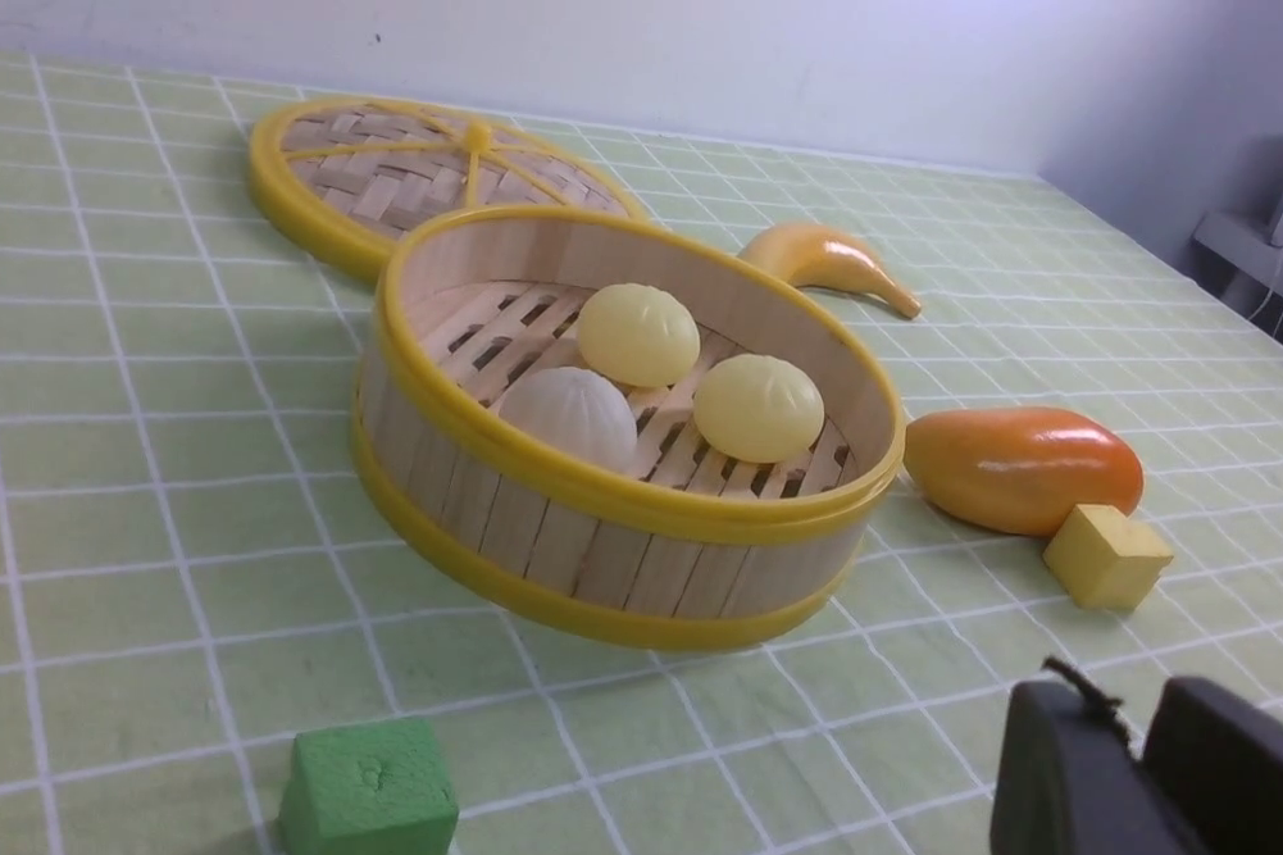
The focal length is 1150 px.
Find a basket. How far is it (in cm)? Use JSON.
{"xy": [682, 555], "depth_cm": 38.5}
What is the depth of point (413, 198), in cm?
57.5
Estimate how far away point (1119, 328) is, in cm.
88.2
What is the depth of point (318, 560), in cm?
38.9
